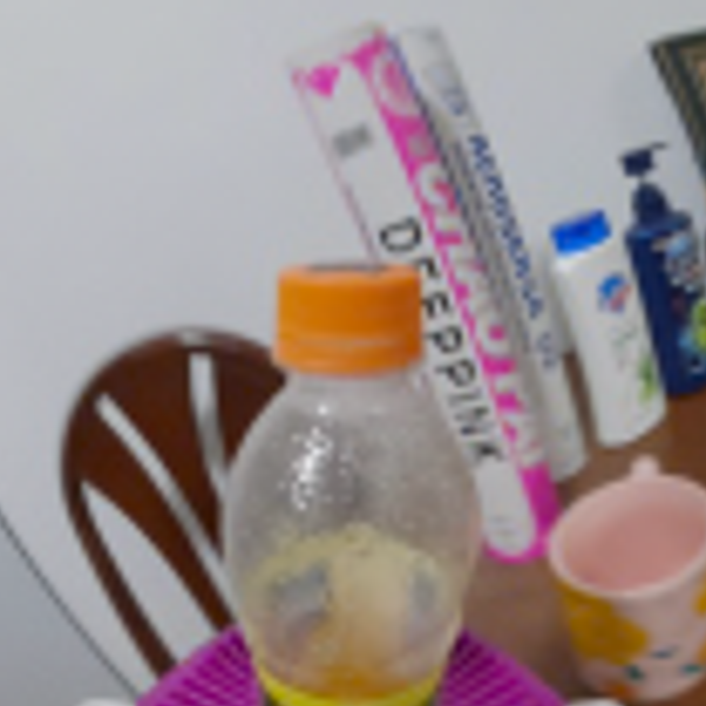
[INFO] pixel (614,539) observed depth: 30.8 centimeters
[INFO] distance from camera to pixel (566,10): 61.8 centimeters
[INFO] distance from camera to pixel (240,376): 70.7 centimeters
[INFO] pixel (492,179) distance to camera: 43.4 centimeters
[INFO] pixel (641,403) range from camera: 49.7 centimeters
